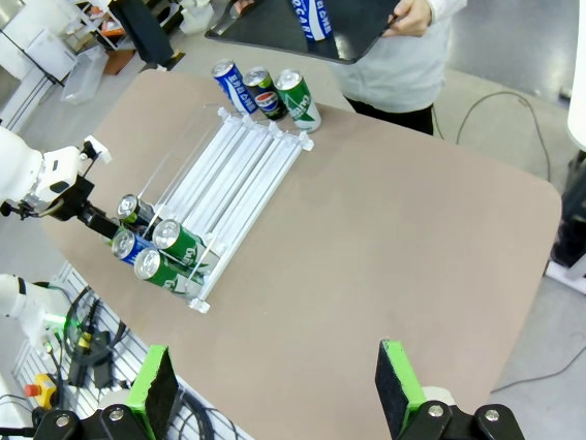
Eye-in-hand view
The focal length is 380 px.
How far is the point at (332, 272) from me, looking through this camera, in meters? From the viewpoint of this photo, the point at (332, 272) is 0.622 meters away.
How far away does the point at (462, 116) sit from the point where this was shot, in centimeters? The camera is separated from the point at (462, 116) by 159.4 centimeters.
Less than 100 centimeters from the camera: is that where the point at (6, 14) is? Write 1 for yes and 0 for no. 0
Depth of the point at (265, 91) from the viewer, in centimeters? Seen from the camera, the point at (265, 91) lies at a depth of 67.4 centimeters.
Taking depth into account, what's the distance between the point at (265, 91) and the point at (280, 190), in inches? The point at (280, 190) lies at a distance from the point at (265, 91) of about 7.7 inches.
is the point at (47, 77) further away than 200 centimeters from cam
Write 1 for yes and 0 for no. 1
